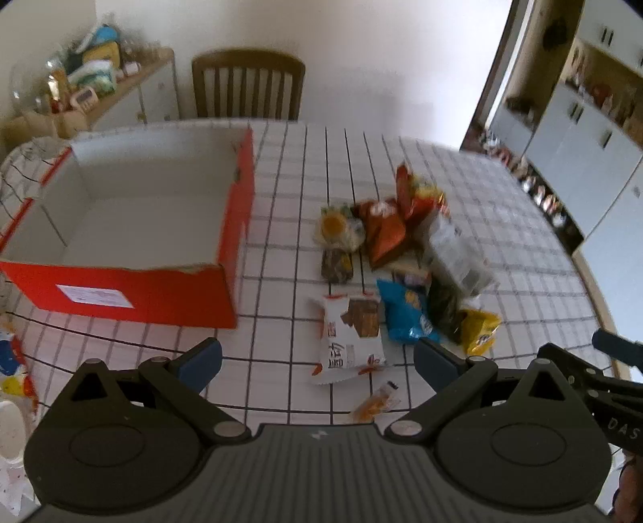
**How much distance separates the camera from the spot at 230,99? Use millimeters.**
approximately 984 mm

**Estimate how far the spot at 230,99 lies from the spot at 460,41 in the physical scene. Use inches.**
approximately 36.2 in

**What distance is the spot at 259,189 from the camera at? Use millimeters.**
approximately 403 mm

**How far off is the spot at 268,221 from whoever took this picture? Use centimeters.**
approximately 36.7 cm

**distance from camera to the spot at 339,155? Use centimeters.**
approximately 47.8 cm

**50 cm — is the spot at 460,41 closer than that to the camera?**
no

